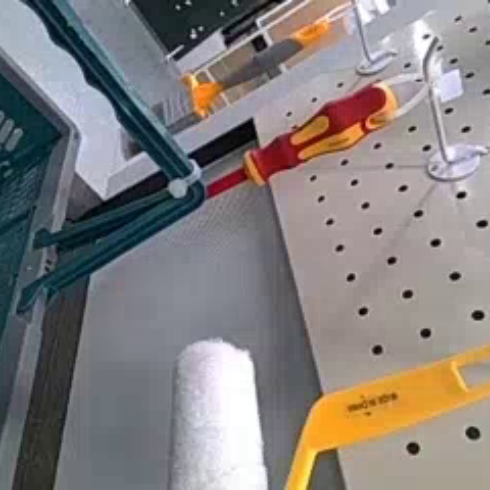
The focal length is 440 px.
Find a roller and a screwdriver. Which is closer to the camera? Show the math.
Roller: at (219, 419), depth ≈ 19.2 cm
Screwdriver: at (311, 139), depth ≈ 28.1 cm
Depths: 19.2 < 28.1
Closer: roller
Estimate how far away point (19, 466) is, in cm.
36.5
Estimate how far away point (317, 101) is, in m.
0.458
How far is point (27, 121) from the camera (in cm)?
35.7
